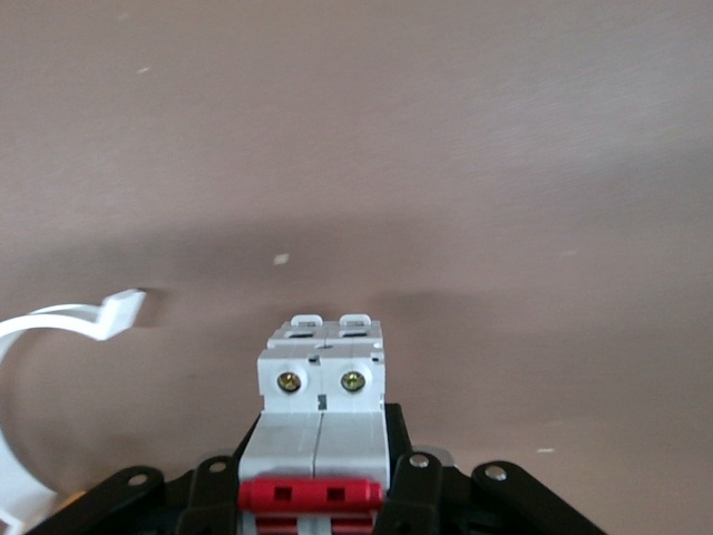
Looking at this photo, what's the depth of the breaker at (319, 406)?
=> 12.4 centimeters
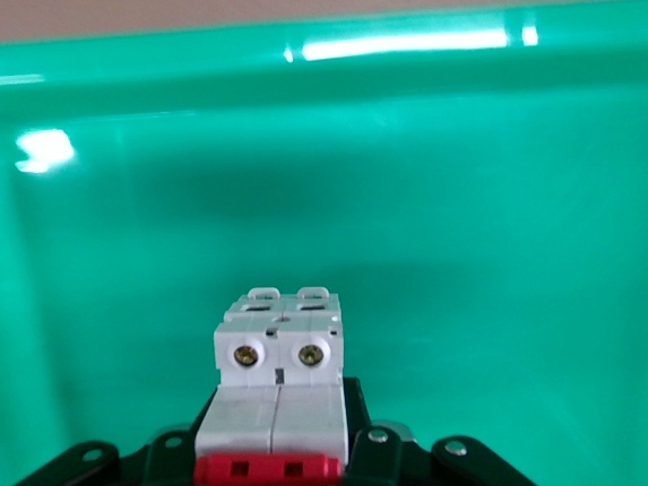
Looking at this photo, what's the depth of the spot at pixel (144, 338)?
=> 19.7 centimeters
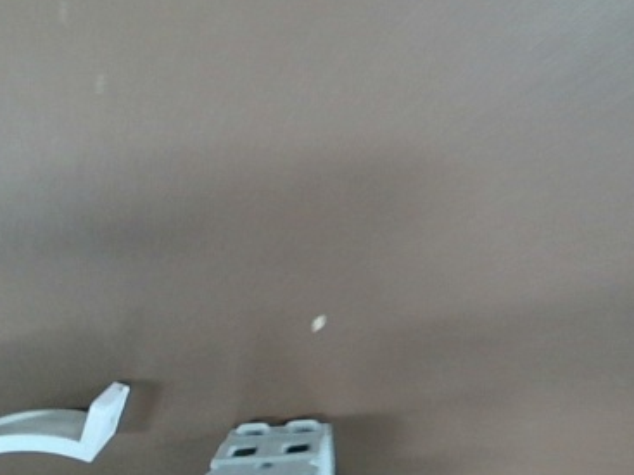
Looking at this photo, what's the depth of the spot at pixel (40, 315)?
=> 23.9 centimeters
